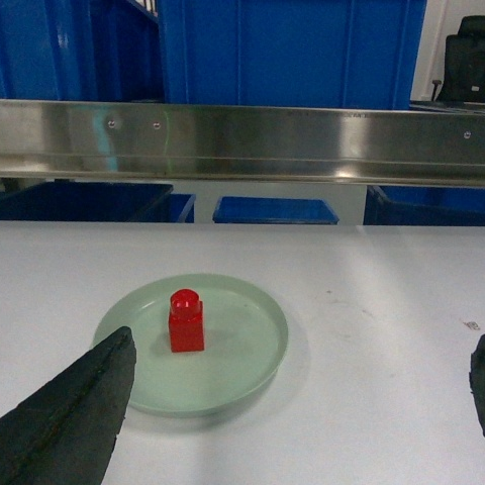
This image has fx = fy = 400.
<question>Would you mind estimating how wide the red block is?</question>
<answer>roughly 1.2 inches</answer>
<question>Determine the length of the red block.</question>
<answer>Approximately 2.3 inches.</answer>
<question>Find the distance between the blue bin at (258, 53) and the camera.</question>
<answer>The blue bin at (258, 53) sits about 19.2 inches away.</answer>
